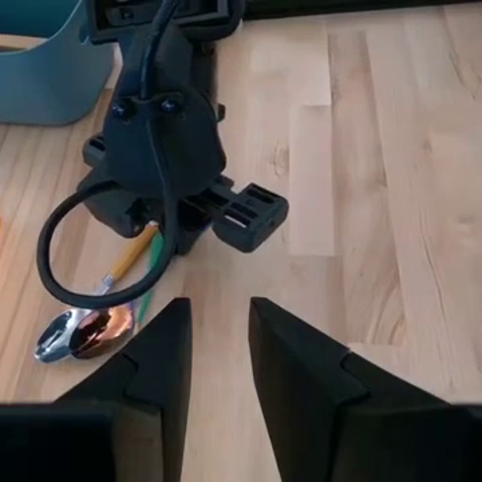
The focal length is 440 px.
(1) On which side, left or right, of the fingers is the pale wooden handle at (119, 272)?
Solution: Left
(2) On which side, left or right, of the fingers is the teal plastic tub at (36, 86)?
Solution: Left
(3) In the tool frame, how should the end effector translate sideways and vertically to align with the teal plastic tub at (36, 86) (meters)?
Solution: Left by 0.169 meters, up by 0.058 meters
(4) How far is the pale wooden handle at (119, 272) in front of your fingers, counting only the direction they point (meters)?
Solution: Roughly 0.283 meters
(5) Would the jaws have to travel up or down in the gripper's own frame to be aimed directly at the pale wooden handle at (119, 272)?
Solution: Down
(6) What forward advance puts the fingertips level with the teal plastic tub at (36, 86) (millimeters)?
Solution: Roughly 404 millimeters
